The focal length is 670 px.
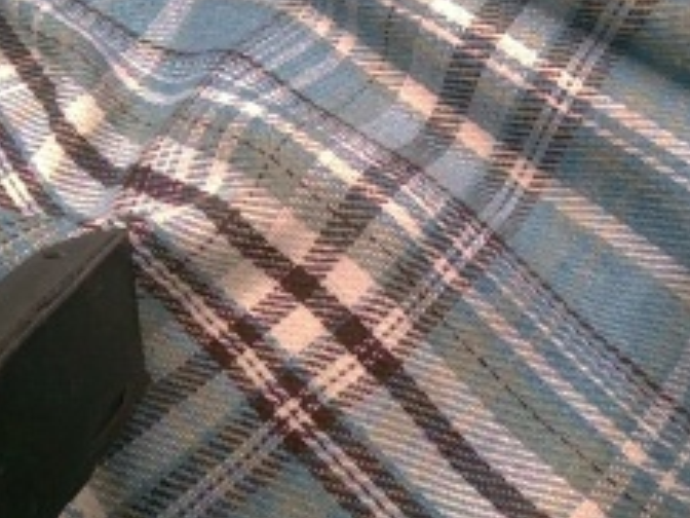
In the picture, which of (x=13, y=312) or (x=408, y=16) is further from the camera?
(x=408, y=16)

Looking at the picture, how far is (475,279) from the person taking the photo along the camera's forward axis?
3.88 inches

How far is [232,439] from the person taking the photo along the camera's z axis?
0.090 meters

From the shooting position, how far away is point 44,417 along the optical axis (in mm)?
63

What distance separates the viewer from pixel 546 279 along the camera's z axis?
0.321 ft

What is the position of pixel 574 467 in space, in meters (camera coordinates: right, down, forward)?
(0.030, 0.027, 0.086)

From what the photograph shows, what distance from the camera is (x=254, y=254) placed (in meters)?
0.100

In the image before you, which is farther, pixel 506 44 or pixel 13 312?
pixel 506 44

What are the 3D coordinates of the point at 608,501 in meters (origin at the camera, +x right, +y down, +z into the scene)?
(0.033, 0.030, 0.084)

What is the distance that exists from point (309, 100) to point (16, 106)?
0.169 feet

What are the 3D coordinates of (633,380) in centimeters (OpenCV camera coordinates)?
(3.9, 1.7, 9.0)

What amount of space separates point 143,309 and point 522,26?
0.235 ft

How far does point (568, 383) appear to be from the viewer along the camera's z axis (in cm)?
9.1

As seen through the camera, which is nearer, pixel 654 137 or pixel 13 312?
pixel 13 312

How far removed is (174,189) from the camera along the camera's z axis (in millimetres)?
104

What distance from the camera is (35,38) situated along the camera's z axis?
4.71 inches

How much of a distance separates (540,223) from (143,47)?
7.7cm

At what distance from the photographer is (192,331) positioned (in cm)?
9.6

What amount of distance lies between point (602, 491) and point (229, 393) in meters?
0.050

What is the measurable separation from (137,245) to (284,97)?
0.116 ft
